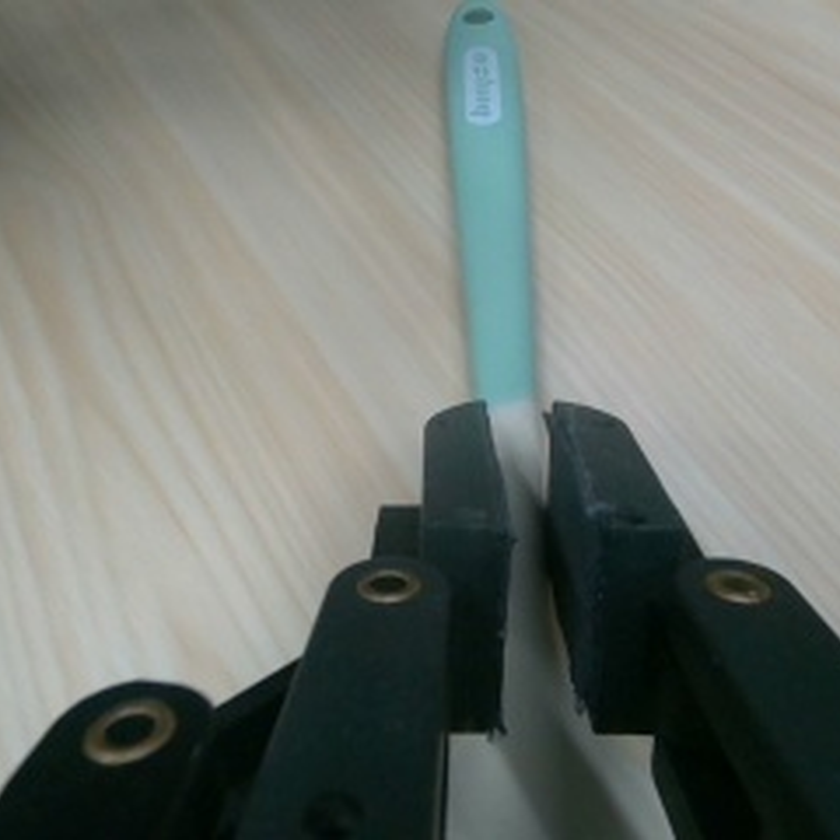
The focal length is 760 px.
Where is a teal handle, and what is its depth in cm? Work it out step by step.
Location: (484, 75)
Opposite edges: (457, 203), (527, 198)
Apparent span = sqrt((527 - 457)**2 + (203 - 198)**2) = 70 px
Physical span ~ 1.3 cm
Depth = focal length * physical span / apparent span = 760 * 1.3 / 70 = 14.1 cm
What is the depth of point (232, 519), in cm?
11.7
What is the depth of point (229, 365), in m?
0.131
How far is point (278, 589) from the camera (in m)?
0.111
